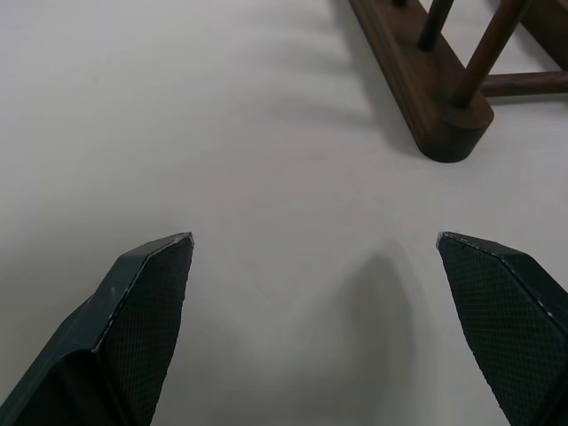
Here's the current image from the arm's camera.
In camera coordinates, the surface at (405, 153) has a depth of 0.148 m.
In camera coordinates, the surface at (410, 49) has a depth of 0.158 m.
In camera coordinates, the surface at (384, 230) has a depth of 0.125 m.
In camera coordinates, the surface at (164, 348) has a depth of 0.078 m.
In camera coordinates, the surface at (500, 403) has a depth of 0.072 m.
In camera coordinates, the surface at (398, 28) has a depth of 0.166 m.
